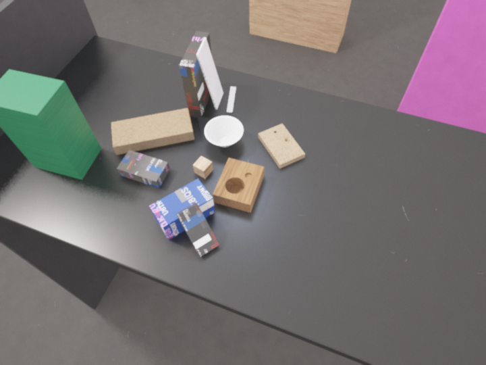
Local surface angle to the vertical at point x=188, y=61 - 90°
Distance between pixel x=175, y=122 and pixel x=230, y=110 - 13.6 cm
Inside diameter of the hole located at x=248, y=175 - 1.5 cm
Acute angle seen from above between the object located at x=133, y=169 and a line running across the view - 21°
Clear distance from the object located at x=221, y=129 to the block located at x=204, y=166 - 3.5 cm
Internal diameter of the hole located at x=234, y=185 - 3.9 cm
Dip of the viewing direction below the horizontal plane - 57°
